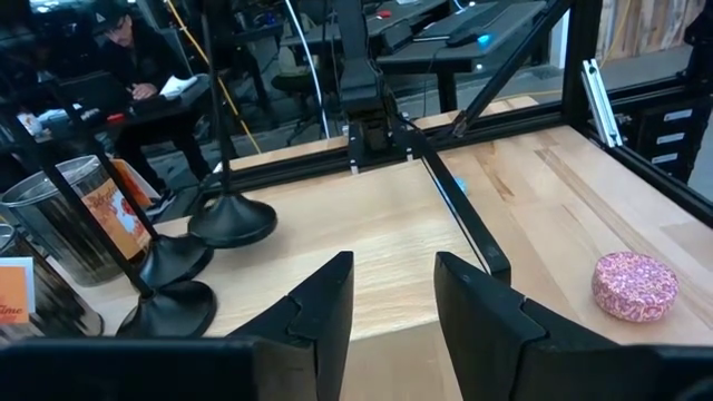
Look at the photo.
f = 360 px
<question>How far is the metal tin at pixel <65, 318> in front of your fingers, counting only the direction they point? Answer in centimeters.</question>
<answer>9.7 cm</answer>
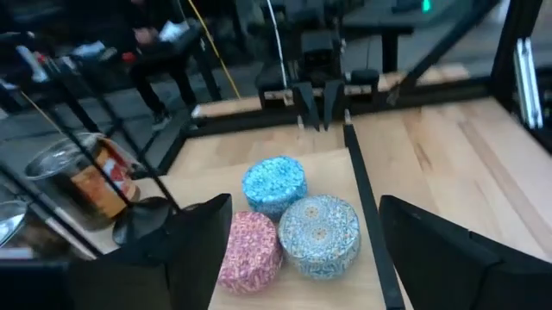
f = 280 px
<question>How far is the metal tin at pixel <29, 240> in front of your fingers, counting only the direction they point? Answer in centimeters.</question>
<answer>9.0 cm</answer>
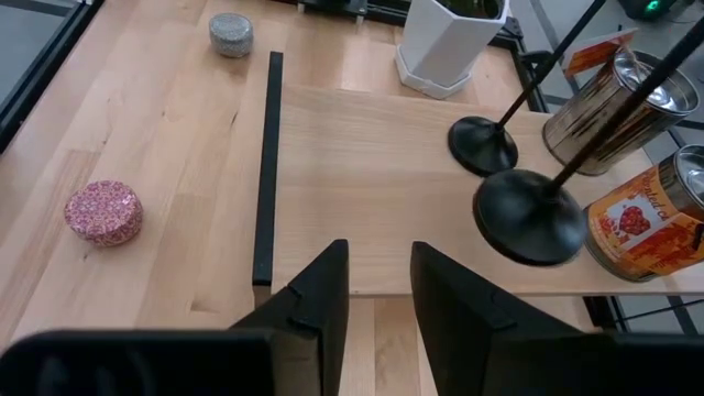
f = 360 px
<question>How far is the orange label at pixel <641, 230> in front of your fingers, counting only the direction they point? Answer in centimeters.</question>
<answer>13.7 cm</answer>
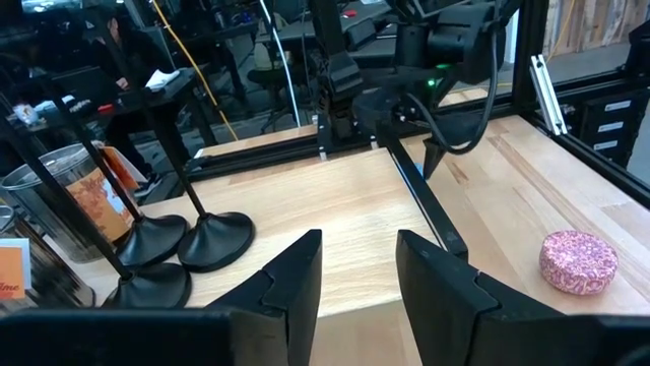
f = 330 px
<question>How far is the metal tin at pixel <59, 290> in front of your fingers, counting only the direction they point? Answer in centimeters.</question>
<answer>9.7 cm</answer>
